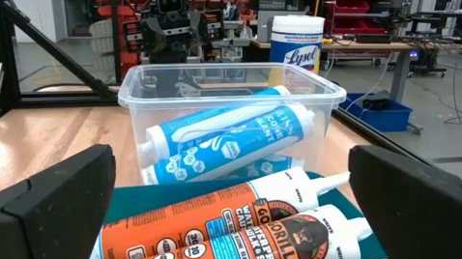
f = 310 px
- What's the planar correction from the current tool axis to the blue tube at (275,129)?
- right 7.3 centimeters / down 10.5 centimeters
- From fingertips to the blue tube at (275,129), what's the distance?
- around 26.4 centimeters
